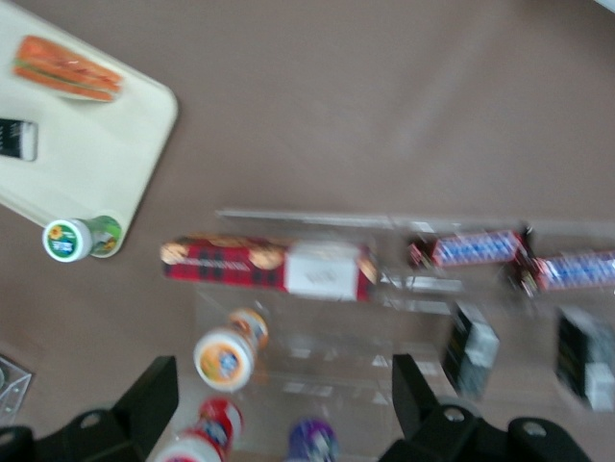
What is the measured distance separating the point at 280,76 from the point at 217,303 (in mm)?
325

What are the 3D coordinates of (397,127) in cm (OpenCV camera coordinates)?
(11.0, -13.3, 47.3)

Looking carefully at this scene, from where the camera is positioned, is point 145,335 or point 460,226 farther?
point 145,335

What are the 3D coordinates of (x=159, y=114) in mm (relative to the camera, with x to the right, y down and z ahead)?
(-210, -163, 510)

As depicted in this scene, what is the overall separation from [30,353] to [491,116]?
0.769m

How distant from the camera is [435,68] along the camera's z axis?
459 millimetres

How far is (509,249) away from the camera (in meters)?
0.427

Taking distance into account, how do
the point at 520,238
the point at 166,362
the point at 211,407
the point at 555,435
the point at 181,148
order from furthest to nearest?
the point at 181,148, the point at 520,238, the point at 211,407, the point at 166,362, the point at 555,435

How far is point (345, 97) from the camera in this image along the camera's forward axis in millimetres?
477

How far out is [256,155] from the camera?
50.2 cm

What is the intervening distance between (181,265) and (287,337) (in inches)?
7.56

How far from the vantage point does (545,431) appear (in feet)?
0.283

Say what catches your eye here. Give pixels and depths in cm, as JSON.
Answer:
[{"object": "tray", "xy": [105, 159], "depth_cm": 53.0}]

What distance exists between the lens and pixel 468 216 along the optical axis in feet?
1.555

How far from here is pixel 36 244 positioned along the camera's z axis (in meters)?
0.566

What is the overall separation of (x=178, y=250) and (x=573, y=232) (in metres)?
0.480

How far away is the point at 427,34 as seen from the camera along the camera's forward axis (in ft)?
1.493

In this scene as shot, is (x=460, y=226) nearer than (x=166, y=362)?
No
